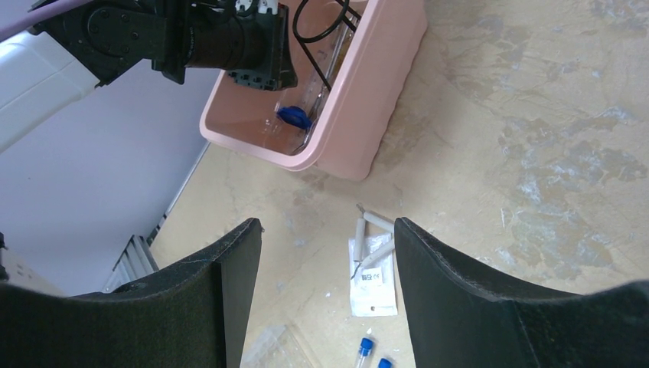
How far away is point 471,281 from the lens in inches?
3.05

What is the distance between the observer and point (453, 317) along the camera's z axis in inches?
3.09

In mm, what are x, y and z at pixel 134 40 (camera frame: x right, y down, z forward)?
(-160, -121, 268)

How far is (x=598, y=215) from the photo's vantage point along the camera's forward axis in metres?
0.30

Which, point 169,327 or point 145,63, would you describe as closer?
point 169,327

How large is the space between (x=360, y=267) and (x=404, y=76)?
254 millimetres

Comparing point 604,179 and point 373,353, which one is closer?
point 604,179

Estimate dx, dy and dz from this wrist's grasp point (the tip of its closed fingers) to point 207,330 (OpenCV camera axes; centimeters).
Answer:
(-3.0, 2.1, -6.5)

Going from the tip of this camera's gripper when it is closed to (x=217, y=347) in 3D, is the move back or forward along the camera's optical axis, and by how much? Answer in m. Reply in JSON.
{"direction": "back", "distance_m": 0.058}

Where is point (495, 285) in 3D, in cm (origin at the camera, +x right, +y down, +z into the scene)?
(3.7, 2.1, 7.4)

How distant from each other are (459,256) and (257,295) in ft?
1.48

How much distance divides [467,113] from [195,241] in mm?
506

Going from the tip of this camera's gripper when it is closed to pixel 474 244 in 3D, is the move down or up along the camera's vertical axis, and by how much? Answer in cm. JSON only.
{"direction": "down", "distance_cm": 4.3}

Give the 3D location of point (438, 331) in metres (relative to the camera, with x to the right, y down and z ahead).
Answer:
(0.029, 0.039, 0.090)

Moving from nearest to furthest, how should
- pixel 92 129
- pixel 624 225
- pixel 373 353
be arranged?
1. pixel 624 225
2. pixel 373 353
3. pixel 92 129

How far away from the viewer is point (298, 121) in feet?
1.63

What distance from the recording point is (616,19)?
1.084 feet

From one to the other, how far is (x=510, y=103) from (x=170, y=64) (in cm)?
35.3

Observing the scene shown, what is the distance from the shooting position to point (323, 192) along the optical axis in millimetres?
480

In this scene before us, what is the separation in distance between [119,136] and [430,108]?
1.823ft

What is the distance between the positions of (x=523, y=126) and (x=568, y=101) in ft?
0.15

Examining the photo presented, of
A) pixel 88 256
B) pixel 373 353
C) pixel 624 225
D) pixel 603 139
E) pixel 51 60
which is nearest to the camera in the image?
pixel 51 60

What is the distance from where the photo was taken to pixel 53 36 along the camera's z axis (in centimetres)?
24.2

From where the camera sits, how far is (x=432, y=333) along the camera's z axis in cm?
9.4

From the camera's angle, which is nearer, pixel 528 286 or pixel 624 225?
pixel 528 286

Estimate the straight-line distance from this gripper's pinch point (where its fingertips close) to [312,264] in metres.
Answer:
0.32

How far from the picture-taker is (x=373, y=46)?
0.34 metres
